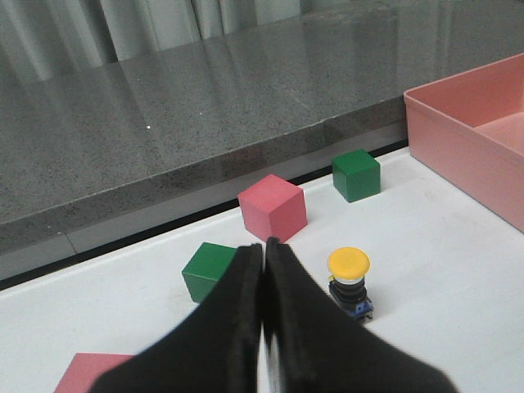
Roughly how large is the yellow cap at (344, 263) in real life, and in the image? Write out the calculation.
Physical span ≈ 3.7 cm
Opposite edges: (328, 263), (369, 263)
Span in the image = 369 - 328 = 41 px
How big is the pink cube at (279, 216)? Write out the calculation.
Physical span ≈ 8.0 cm
Opposite edges: (257, 183), (291, 235)
Span in the image = √((291 - 257)² + (235 - 183)²) = 62 px
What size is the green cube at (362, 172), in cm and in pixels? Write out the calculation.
Physical span ≈ 7.1 cm
Opposite edges: (333, 183), (379, 167)
Span in the image = √((379 - 333)² + (183 - 167)²) = 49 px
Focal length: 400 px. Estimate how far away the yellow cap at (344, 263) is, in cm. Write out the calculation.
Distance from the camera = focal length · physical span / span in the image = 400 · 3.7 / 41 = 36.1 cm
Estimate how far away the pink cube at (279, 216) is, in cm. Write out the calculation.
Distance from the camera = focal length · physical span / span in the image = 400 · 8.0 / 62 = 51.6 cm
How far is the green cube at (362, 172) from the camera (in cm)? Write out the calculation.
Distance from the camera = focal length · physical span / span in the image = 400 · 7.1 / 49 = 58.0 cm
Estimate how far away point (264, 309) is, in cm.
10.7
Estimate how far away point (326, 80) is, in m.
0.686
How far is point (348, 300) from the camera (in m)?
0.382
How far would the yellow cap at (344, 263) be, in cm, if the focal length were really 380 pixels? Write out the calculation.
Distance from the camera = focal length · physical span / span in the image = 380 · 3.7 / 41 = 34.3 cm
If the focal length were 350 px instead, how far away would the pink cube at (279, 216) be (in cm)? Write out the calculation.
Distance from the camera = focal length · physical span / span in the image = 350 · 8.0 / 62 = 45.2 cm
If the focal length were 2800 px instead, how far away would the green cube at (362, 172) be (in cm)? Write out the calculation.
Distance from the camera = focal length · physical span / span in the image = 2800 · 7.1 / 49 = 405.7 cm
